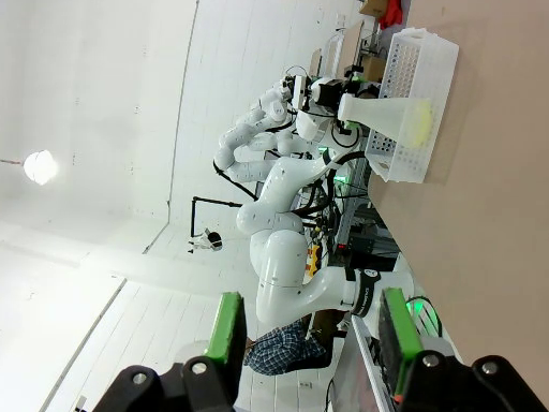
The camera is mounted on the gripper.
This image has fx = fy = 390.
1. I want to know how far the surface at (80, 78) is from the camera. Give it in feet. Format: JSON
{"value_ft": 13.7}
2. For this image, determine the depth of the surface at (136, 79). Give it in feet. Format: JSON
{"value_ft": 13.7}
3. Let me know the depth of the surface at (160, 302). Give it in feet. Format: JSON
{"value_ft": 11.7}
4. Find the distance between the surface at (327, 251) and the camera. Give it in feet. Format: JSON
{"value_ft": 7.3}
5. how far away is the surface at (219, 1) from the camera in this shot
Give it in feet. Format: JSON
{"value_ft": 12.6}
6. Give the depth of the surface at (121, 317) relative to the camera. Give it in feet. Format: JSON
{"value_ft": 10.8}
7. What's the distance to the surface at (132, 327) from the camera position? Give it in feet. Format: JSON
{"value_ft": 10.5}
